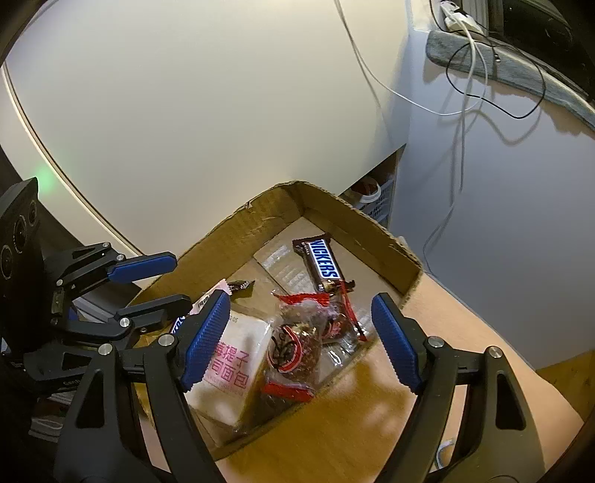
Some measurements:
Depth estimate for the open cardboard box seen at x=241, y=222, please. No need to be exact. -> It's roughly 235 millimetres from the lens.
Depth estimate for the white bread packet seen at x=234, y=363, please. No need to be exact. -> It's roughly 154 millimetres from the lens.
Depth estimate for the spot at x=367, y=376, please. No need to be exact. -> It's roughly 167 millimetres from the lens.
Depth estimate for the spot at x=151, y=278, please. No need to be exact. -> It's roughly 272 millimetres from the lens.
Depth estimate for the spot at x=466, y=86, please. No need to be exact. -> It's roughly 294 millimetres from the lens.
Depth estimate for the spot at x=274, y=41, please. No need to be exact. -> It's roughly 202 millimetres from the lens.
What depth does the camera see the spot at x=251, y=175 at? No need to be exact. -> I'd estimate 309 millimetres.
